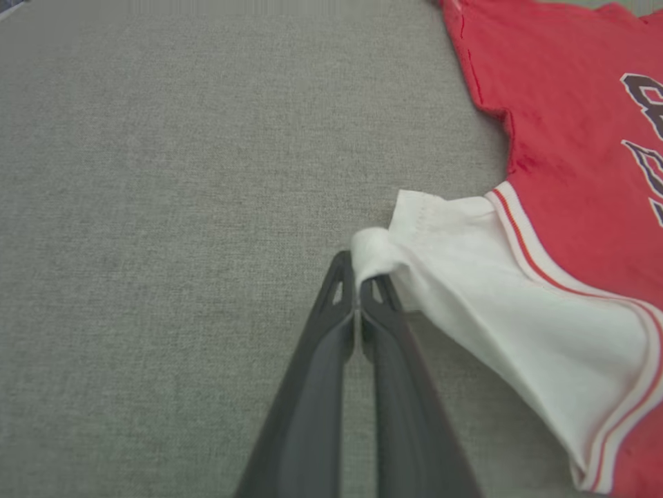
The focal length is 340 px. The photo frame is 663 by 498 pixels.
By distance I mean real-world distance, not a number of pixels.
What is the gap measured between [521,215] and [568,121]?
9.5 centimetres

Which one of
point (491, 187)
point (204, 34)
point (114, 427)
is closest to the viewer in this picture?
point (114, 427)

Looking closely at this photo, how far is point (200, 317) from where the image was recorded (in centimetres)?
14.2

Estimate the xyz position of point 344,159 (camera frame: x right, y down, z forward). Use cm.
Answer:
(0.8, -4.9, 18.3)

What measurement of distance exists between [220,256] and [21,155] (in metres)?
0.130

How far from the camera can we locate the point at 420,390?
64 mm

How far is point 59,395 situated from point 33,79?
0.689 ft

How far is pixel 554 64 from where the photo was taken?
23.9 centimetres

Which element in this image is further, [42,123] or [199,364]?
[42,123]

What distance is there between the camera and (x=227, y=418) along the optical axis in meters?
0.128

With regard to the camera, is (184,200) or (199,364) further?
(184,200)

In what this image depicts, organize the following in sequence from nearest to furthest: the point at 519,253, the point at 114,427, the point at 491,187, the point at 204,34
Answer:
the point at 114,427 < the point at 519,253 < the point at 491,187 < the point at 204,34

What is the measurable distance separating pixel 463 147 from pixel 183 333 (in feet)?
0.570

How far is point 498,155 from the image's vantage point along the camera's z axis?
7.50 inches

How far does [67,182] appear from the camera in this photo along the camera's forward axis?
0.170 meters

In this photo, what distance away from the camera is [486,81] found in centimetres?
21.8

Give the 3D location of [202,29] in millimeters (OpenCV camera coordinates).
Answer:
(-96, -163, 245)

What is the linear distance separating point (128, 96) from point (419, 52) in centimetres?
19.9

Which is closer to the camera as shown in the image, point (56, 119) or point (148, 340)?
point (148, 340)

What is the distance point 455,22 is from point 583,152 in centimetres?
14.6

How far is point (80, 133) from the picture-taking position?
0.613ft

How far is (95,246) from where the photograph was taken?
154mm

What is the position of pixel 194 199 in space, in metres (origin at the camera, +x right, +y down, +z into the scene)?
(-0.067, -0.025, 0.168)
